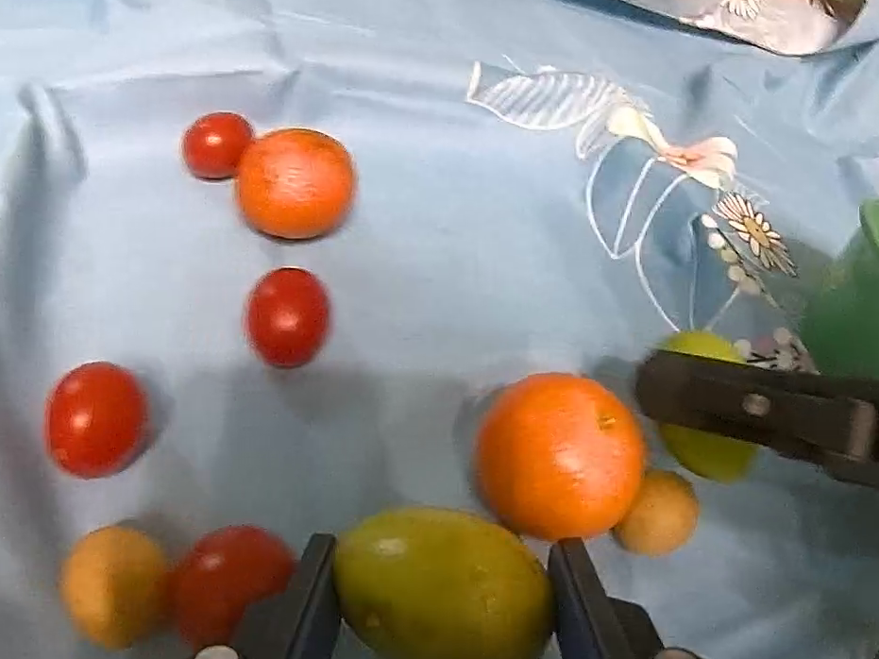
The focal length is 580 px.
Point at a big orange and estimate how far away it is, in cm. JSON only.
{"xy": [559, 460], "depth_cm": 13.9}
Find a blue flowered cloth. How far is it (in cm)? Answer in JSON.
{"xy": [712, 205], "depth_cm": 23.6}
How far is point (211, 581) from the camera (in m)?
0.107
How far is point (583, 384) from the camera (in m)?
0.149
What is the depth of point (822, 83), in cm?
52.6
